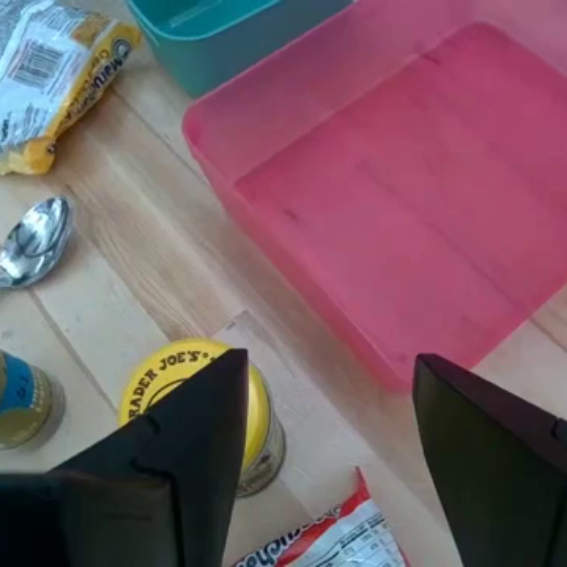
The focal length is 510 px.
tcp to the yellow-lidded spice jar at 185,355 along the approach axis, how far
Give it in cm. Format: JSON Answer: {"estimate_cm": 5.3}
how much distance between gripper fingers and the pink tray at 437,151
Give it in cm. Format: JSON Answer: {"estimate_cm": 25.3}
Please report the distance between the lens and the snack packet at 41,54. Give it in cm. Format: JSON Answer: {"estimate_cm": 31.5}
sideways + vertical offset from gripper axis to the snack packet at 41,54
Give it in cm. Format: JSON Positive means left and up. Answer: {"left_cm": 16.3, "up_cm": 8.0}
Say whether the arm needs to shift left or right to align with the yellow-lidded spice jar at 185,355. Format: JSON Answer: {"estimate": "left"}
